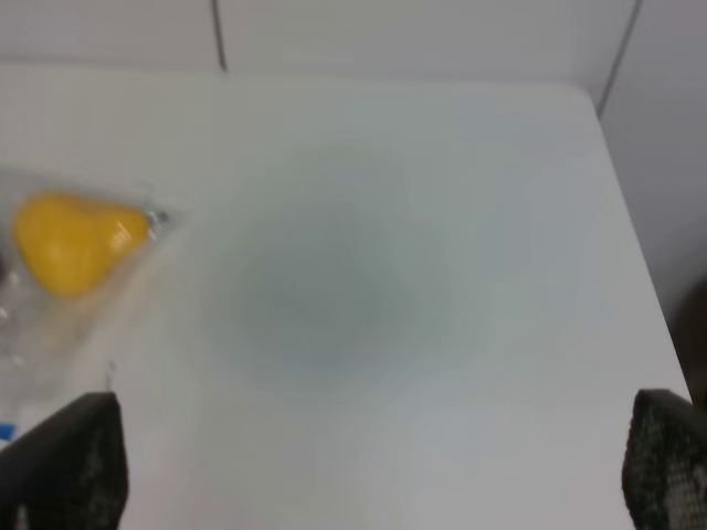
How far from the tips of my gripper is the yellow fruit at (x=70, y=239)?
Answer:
17.2 inches
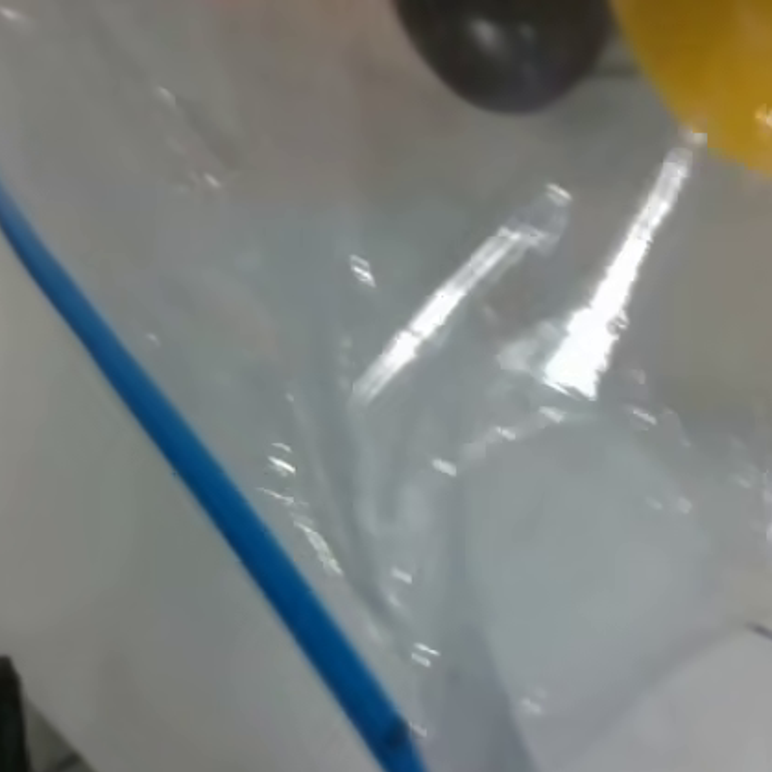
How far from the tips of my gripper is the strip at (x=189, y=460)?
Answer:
10.3 inches
